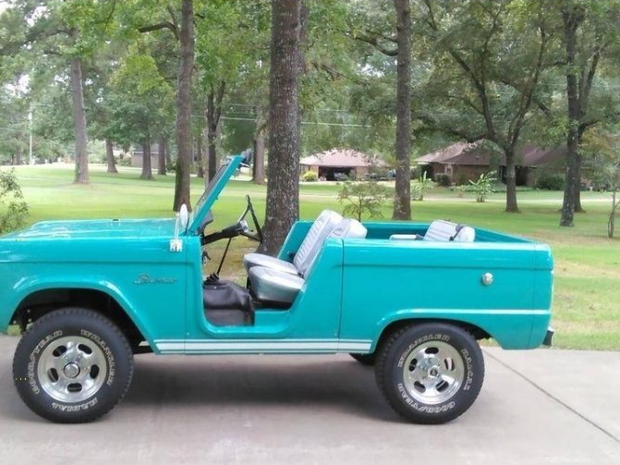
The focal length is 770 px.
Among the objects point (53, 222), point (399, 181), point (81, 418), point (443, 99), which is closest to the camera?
point (81, 418)

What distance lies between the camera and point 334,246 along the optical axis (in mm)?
5137

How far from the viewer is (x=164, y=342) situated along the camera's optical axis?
16.6 ft

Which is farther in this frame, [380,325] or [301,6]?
[301,6]

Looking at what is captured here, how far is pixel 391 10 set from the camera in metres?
27.1

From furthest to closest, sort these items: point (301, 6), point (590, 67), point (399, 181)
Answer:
point (590, 67)
point (399, 181)
point (301, 6)

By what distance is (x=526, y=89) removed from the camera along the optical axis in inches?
1197

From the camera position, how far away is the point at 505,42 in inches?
1195

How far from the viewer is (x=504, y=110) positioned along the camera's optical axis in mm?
33990

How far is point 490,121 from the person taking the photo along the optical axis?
3127 cm

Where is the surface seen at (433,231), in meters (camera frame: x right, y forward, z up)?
(0.99, 6.21, 0.01)

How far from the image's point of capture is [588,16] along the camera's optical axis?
23924 millimetres

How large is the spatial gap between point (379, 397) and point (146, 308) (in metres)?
1.99

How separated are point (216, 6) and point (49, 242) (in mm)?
15887

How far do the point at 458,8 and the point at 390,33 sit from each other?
2.69 meters

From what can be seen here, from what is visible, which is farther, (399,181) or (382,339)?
(399,181)

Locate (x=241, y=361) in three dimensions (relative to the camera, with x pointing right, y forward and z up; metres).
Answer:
(-0.60, 6.72, -1.14)

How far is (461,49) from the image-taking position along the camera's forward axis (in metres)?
30.0

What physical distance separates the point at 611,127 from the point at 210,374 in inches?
1017

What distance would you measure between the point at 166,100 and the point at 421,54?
15265 mm

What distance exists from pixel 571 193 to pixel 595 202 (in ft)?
52.0

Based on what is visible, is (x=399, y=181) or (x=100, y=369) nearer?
(x=100, y=369)

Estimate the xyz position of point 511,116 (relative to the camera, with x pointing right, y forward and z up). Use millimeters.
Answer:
(8622, 33425, 4946)
